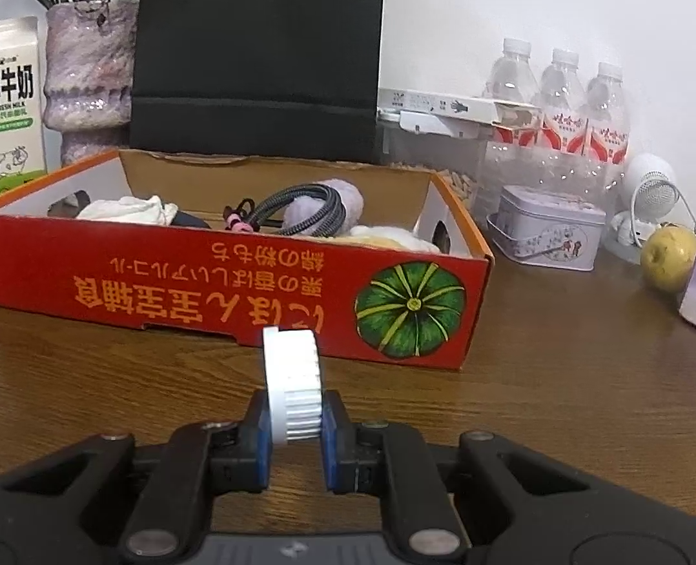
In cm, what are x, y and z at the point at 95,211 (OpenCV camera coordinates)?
(-18.6, -5.4, 32.0)

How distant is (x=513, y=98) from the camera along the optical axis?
1.621ft

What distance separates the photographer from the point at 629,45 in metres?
0.476

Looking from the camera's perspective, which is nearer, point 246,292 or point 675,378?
point 246,292

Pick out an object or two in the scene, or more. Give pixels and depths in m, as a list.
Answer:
- cap (293, 383): 0.127 m
- box (230, 298): 0.257 m

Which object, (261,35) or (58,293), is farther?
(261,35)

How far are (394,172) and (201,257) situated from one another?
0.824 feet

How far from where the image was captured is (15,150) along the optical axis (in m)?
0.424

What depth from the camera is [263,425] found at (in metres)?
0.108

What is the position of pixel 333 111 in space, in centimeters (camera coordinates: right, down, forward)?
(-1.1, -16.1, 43.3)

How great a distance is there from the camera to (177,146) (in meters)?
0.455

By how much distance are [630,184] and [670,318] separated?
0.640ft

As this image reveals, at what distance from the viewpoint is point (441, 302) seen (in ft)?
0.827

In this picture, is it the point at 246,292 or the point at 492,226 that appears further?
the point at 492,226

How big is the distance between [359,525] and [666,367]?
26.7cm

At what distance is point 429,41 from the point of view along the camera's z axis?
19.89 inches

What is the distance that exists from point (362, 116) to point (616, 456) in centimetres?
35.2

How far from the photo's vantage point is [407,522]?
0.062m
